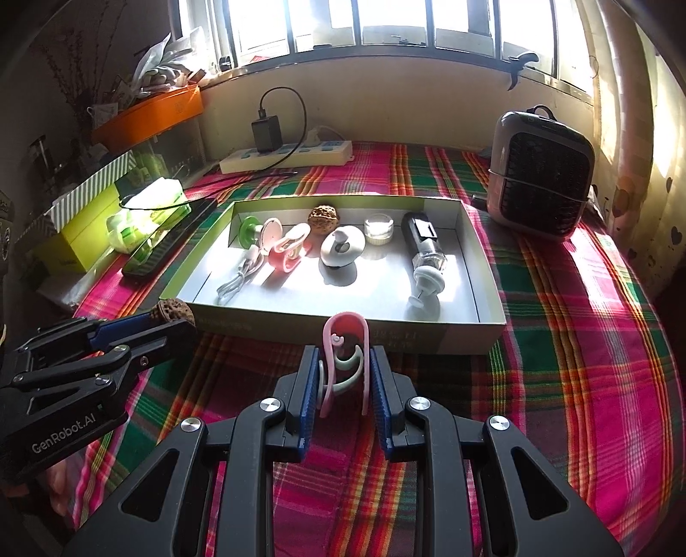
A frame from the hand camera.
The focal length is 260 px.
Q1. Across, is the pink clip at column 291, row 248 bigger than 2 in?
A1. No

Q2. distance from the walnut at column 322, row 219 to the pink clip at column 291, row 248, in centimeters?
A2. Close to 4.4 cm.

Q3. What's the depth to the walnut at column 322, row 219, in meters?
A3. Roughly 0.239 m from the viewpoint.

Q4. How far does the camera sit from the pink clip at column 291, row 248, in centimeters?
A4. That's 21.7 cm.

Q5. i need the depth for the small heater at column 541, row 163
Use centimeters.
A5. The small heater at column 541, row 163 sits about 17.6 cm away.

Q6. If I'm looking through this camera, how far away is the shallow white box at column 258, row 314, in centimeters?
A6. 15.4 cm from the camera.

